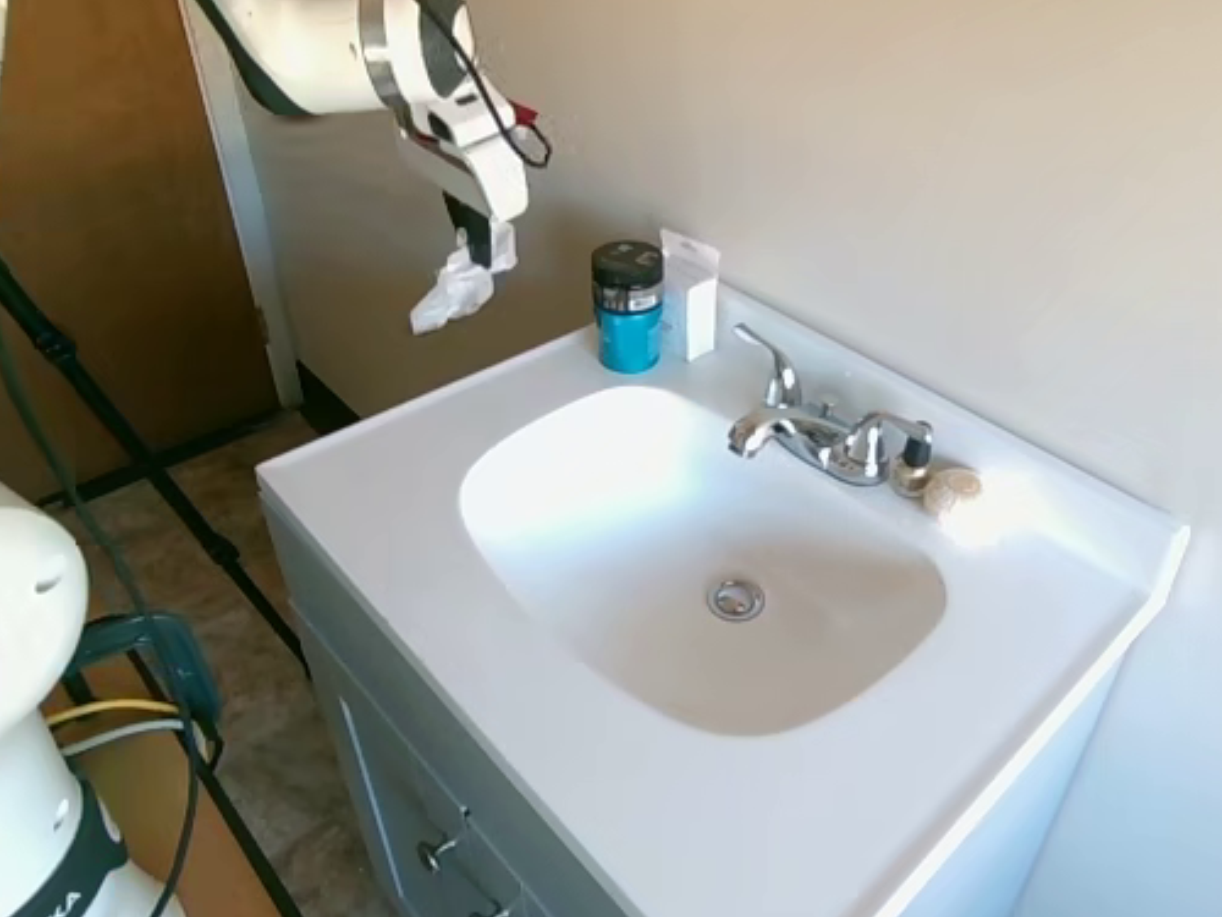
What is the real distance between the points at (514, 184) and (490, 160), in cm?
3.3
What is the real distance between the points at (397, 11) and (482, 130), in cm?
13.5
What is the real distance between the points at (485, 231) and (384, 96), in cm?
23.4
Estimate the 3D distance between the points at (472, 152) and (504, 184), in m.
0.040
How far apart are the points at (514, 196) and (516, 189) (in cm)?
0.7
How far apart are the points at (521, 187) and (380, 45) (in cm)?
19.1
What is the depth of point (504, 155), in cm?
87.9
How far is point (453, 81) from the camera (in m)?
0.785
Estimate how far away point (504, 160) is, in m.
0.879
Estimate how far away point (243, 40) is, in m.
0.701
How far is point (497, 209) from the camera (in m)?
0.891
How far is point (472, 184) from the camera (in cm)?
90.1
